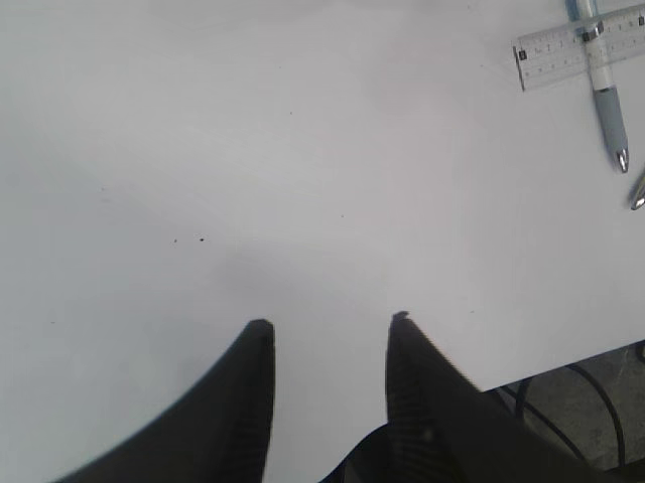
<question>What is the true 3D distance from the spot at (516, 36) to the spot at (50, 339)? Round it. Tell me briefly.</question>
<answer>29 centimetres or so.</answer>
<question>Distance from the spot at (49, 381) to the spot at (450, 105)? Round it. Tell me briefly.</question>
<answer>My estimate is 25 centimetres.</answer>
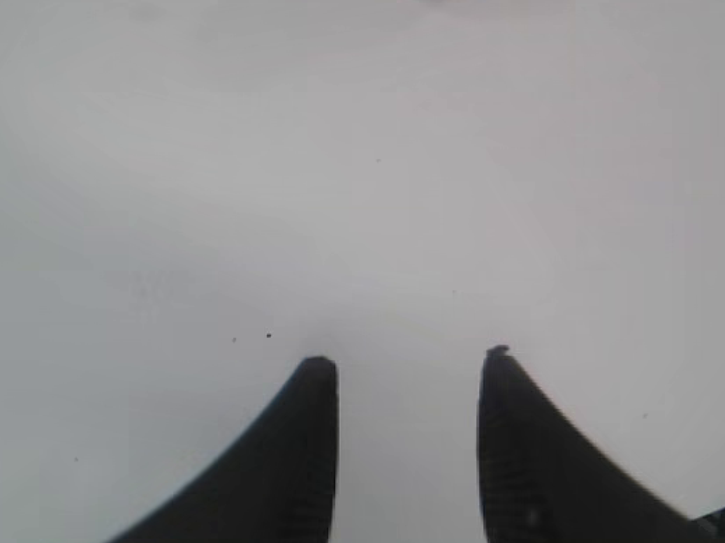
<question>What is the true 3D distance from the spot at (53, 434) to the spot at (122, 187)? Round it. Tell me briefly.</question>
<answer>9 centimetres or so.</answer>
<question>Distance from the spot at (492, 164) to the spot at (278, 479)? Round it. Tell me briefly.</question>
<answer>My estimate is 21 centimetres.</answer>
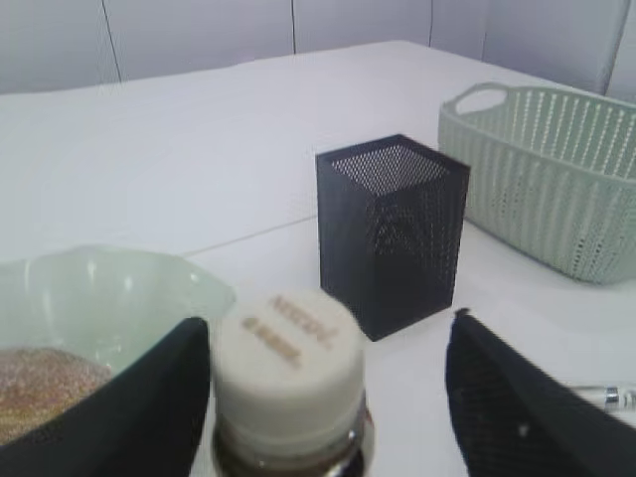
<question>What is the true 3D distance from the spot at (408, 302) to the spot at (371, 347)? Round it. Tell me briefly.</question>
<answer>4 centimetres or so.</answer>
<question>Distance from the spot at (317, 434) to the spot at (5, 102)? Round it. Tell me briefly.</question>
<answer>My estimate is 90 centimetres.</answer>
